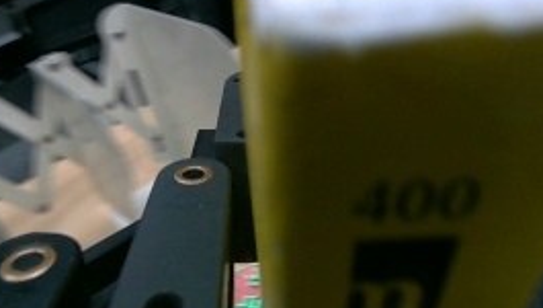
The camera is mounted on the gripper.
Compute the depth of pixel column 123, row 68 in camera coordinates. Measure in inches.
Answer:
I'd estimate 14.3 inches.
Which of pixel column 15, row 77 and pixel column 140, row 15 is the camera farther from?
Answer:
Pixel column 15, row 77 is more distant.
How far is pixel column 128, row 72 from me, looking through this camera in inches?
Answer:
14.5 inches.
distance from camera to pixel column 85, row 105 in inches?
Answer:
Depth: 13.8 inches.
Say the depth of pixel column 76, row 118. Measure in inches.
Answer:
I'd estimate 13.9 inches.
